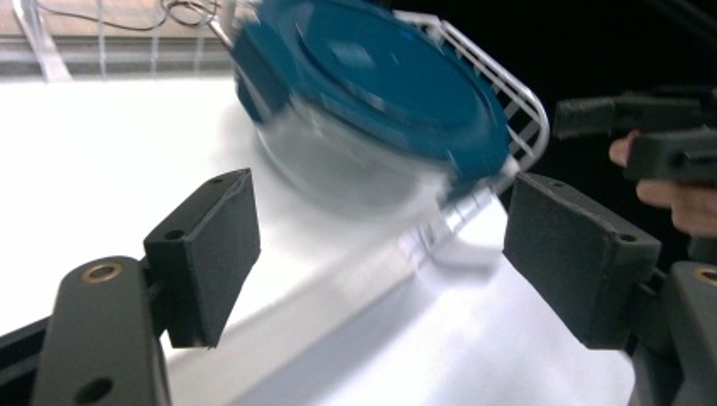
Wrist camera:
Q: If I drew a straight line from pixel 122,286 to pixel 22,188, how long would it be, in meters? Tell me briefly.
A: Just about 0.37 m.
Q: If I drew a straight line from pixel 477,356 to pixel 232,369, how long would it be, in meters? Tell me briefly.
A: Just about 0.28 m.
Q: If I drew a straight line from pixel 159,234 to pixel 651,161, how long would it be, in meters? Tell me briefly.
A: Just about 0.24 m.
Q: Would you say pixel 477,356 or pixel 122,286 is farther from the camera? Answer in a sentence.
A: Pixel 477,356, it's more distant.
Q: Pixel 22,188 or pixel 651,161: which one is farther away from the camera? Tell me briefly.
A: Pixel 22,188.
Q: Hey, which is nearer the camera, pixel 232,369 or pixel 159,234? Tell me briefly.
A: Pixel 159,234, by the look of it.
